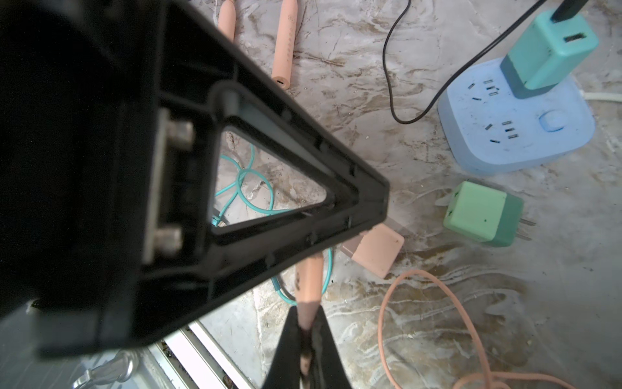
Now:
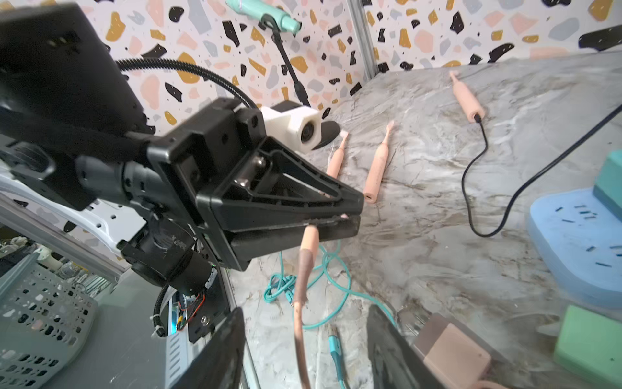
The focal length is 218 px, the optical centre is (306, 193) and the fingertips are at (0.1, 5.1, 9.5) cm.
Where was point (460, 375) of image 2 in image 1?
[382, 262]
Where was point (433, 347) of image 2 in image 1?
[361, 243]
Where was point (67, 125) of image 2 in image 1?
out of view
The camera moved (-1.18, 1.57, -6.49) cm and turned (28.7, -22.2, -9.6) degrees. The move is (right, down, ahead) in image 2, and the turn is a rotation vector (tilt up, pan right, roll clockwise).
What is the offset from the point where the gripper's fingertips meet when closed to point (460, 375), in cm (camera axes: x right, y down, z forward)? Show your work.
Same point in image 1: (382, 262)
Lens distortion: small
Corrected for the turn = (382, 262) rotated by (-28.7, 22.2, 9.6) degrees = (536, 520)
Parallax in y = 520 - 375 = 145 px
Pixels from centre = 520 - 193 = 327 px
Depth = (focal length * move down - pixels from centre * move ahead) / parallax = (218 * 1.57 - 327 * (-6.49)) / 145 = (342.26 - (-2122.23)) / 145 = 2464.49 / 145 = 17.0 cm
Right of the camera ~ 12.0 cm
Down from the camera ~ 13.2 cm
From the fingertips = (right, down, depth) - fingertips = (12.0, 13.2, 17.0) - (0.1, 5.1, 9.5) = (11.9, 8.1, 7.5) cm
Is that point where the fingertips would close? no
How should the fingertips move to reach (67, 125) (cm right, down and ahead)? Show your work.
Same point in image 1: out of view, so can't triangulate
Depth by eye ~ 12.0 cm
Right of the camera ~ -13.2 cm
Down from the camera ~ -3.5 cm
From the fingertips = (right, down, depth) - fingertips = (-13.2, -3.5, 12.0) - (0.1, 5.1, 9.5) = (-13.3, -8.6, 2.5) cm
Is that point where the fingertips would close? no
